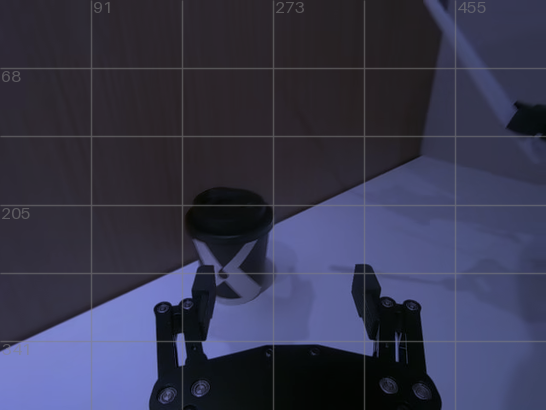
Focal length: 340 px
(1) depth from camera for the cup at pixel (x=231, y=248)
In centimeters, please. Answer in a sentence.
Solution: The photo places the cup at pixel (x=231, y=248) at a depth of 32 cm.
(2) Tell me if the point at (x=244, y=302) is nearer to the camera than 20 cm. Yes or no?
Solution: no
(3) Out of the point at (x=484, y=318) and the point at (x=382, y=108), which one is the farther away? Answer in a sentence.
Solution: Ranking the point at (x=484, y=318) and the point at (x=382, y=108) by depth, the farther comes out as the point at (x=382, y=108).
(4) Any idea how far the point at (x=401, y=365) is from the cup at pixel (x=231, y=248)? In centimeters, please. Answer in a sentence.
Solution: The direct distance between the point at (x=401, y=365) and the cup at pixel (x=231, y=248) works out to 22 cm.
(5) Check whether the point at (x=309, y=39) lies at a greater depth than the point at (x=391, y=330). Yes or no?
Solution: yes
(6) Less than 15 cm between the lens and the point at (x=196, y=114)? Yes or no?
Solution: no
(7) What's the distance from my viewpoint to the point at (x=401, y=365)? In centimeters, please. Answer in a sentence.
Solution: From where the picture was taken, the point at (x=401, y=365) is about 12 cm away.
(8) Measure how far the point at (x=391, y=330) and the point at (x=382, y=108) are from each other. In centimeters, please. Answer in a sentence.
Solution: As the crow flies, the point at (x=391, y=330) to the point at (x=382, y=108) is 48 cm.
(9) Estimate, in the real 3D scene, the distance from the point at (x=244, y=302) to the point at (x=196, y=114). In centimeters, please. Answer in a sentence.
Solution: A string stretched from the point at (x=244, y=302) to the point at (x=196, y=114) would measure 20 cm.
